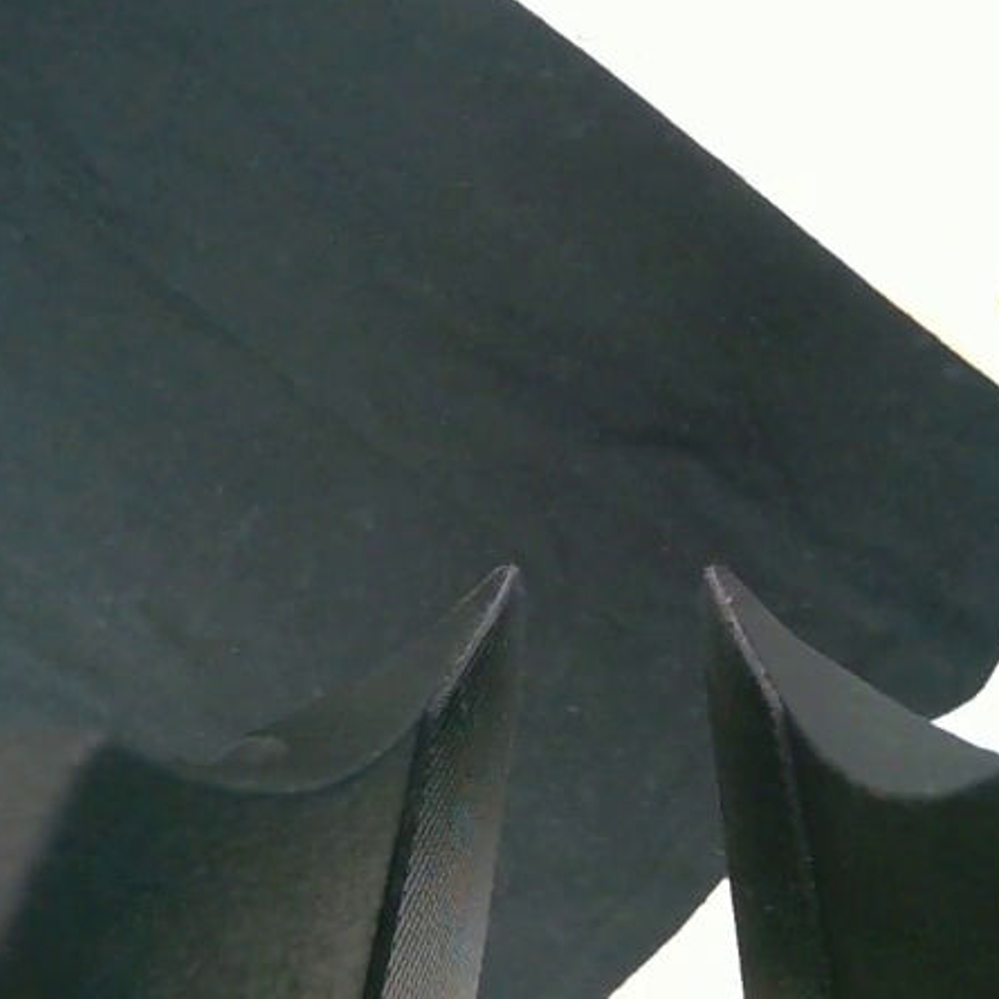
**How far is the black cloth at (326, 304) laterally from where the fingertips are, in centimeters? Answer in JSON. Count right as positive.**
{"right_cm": -7.9}

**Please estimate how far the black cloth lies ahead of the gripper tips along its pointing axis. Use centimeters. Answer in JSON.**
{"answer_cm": 10.9}

